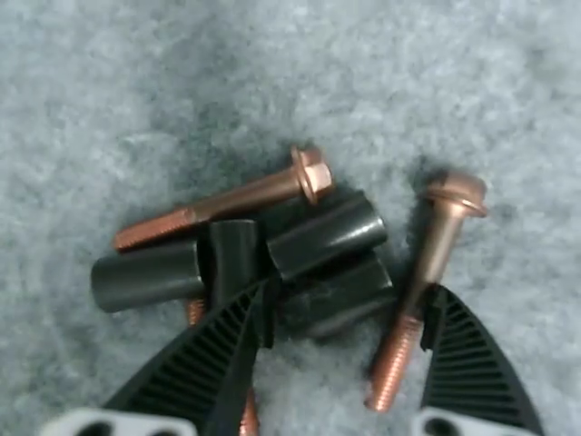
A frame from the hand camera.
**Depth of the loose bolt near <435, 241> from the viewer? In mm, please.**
119 millimetres, roughly.

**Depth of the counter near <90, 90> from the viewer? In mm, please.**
145 millimetres, roughly.

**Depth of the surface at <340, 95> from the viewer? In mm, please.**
137 millimetres, roughly.

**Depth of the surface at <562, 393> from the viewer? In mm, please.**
118 millimetres, roughly.

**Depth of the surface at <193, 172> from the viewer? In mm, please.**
137 millimetres, roughly.

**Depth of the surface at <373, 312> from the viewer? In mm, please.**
120 millimetres, roughly.

